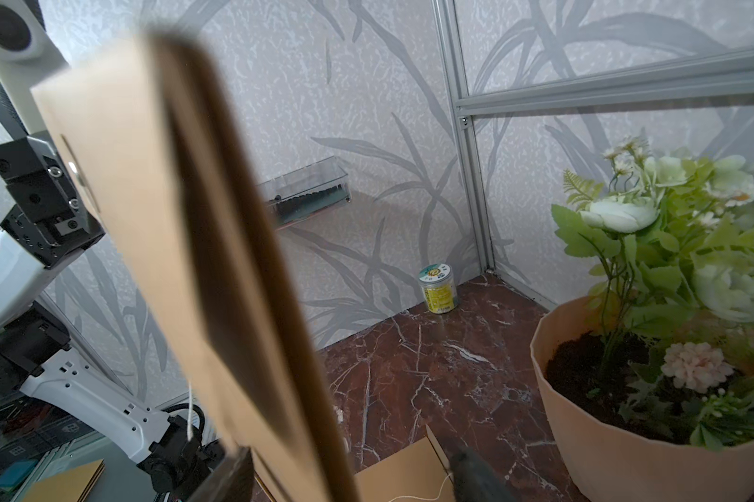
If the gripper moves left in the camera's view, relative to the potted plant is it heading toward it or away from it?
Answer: away from it
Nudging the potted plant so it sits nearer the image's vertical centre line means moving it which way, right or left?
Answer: left
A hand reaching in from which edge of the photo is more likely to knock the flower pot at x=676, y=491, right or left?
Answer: right
